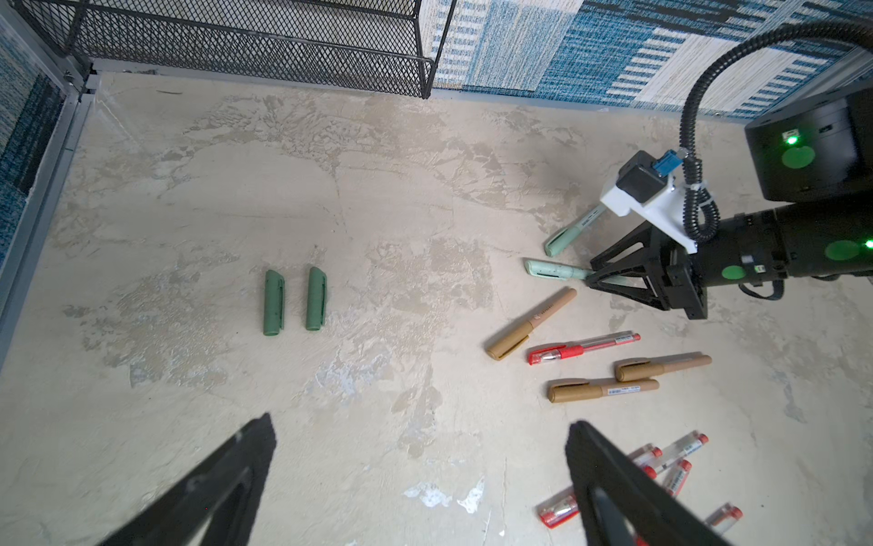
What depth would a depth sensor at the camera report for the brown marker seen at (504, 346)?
0.31 meters
